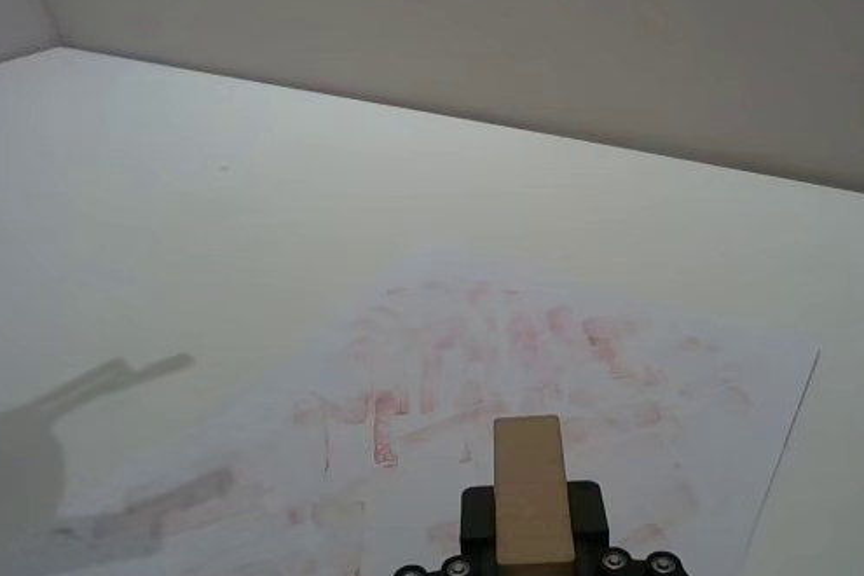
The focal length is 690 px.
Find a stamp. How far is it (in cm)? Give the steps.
Pixel: (531, 468)
Opposite edges: (496, 526), (571, 523)
Apparent size = √((571 - 496)² + (526 - 523)²) = 75 px
Actual size ≈ 1.8 cm
Depth = focal length × actual size / apparent size = 690 × 1.8 / 75 = 16.6 cm
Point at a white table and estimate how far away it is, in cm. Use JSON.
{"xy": [220, 171], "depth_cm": 46.5}
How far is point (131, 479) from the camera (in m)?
0.259
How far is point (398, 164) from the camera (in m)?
0.460
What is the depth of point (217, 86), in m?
0.601
